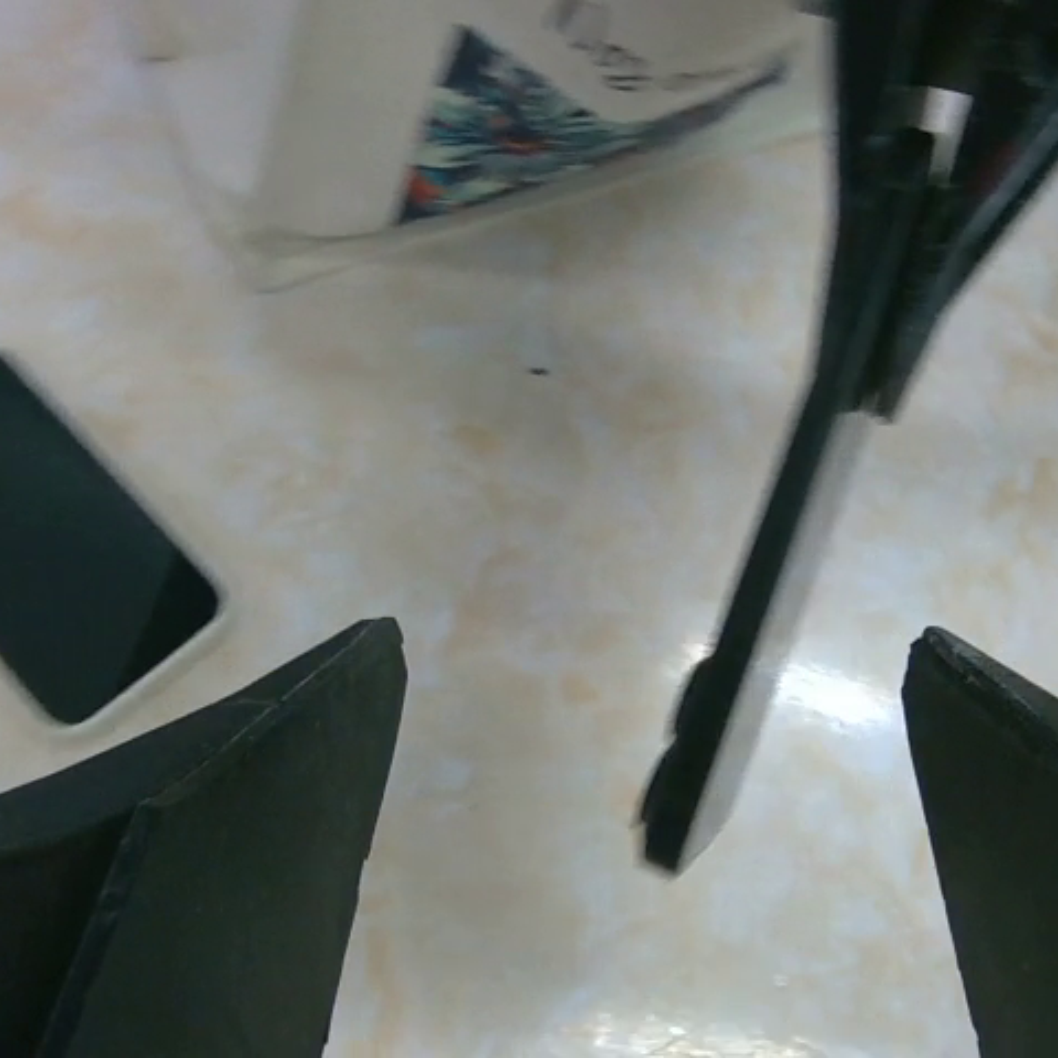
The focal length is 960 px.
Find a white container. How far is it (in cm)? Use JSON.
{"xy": [378, 120], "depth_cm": 33.8}
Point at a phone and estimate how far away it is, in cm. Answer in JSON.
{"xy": [67, 578], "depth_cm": 33.3}
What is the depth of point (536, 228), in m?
0.445
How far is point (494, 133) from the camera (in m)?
0.338
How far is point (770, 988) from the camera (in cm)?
33.3
